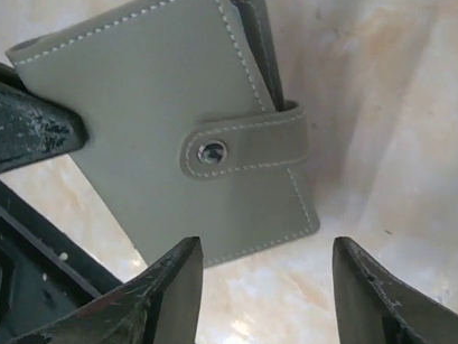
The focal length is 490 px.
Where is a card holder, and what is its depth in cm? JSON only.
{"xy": [159, 70], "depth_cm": 15.1}
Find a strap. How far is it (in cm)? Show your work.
Position in the image: (254, 142)
Endpoints: (181, 163), (306, 128)
Apparent size = √((306 - 181)² + (163 - 128)²) = 130 px
True size ≈ 4.4 cm
Distance from the camera = focal length × true size / apparent size = 490 × 4.4 / 130 = 16.6 cm
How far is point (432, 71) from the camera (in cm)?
17.8
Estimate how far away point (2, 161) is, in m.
0.160
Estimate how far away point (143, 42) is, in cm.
14.7
